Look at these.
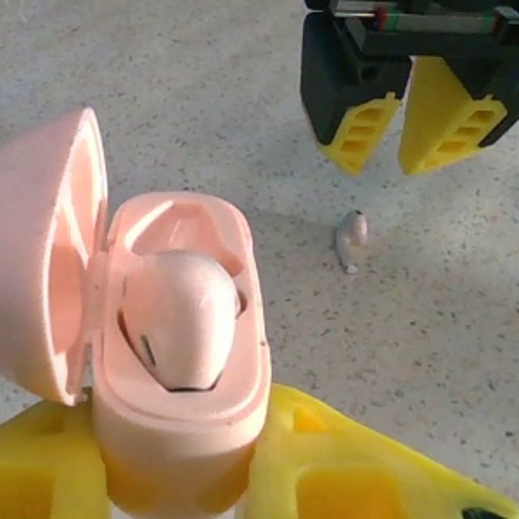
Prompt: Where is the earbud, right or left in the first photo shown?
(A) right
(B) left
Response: (B)

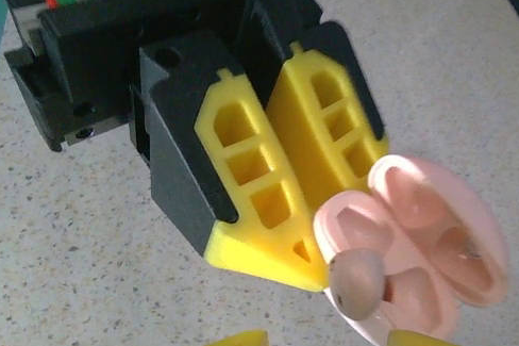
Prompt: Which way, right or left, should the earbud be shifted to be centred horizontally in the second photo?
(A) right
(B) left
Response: (B)

